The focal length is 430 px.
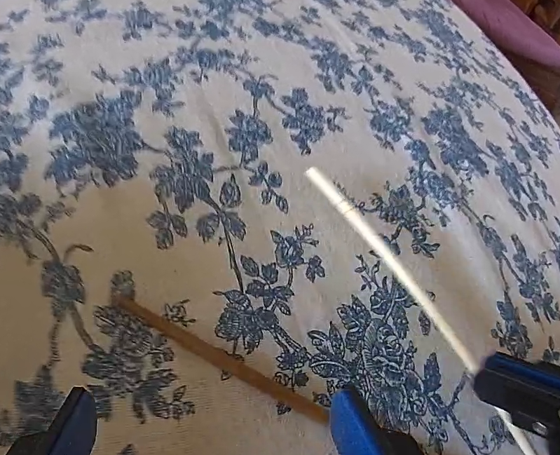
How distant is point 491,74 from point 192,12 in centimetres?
29.0

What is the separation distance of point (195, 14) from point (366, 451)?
297 mm

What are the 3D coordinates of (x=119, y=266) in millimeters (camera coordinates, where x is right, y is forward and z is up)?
(-64, 164, -15)

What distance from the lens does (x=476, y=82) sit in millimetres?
354

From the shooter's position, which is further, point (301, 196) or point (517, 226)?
point (517, 226)

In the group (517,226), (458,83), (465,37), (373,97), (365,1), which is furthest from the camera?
(465,37)

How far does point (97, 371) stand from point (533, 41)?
111.8 cm

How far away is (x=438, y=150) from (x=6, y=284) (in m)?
0.257

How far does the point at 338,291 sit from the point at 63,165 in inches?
5.50

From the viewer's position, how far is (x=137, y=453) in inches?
5.02

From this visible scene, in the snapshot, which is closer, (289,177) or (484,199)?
(289,177)

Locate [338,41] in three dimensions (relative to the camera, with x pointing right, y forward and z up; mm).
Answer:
(49, 313, 145)

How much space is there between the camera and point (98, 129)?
201 millimetres

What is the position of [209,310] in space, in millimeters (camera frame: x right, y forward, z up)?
(-27, 165, -32)

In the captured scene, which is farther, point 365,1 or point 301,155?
point 365,1

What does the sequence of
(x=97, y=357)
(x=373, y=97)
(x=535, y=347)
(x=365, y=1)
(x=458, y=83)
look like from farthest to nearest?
(x=365, y=1), (x=458, y=83), (x=373, y=97), (x=535, y=347), (x=97, y=357)

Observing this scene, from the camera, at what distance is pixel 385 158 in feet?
0.810

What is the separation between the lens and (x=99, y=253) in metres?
0.165

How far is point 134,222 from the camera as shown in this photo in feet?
0.582

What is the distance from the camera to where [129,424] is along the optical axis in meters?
0.132

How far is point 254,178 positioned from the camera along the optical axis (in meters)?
0.209

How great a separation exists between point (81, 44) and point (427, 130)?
0.232 meters

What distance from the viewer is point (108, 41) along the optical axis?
0.246 metres
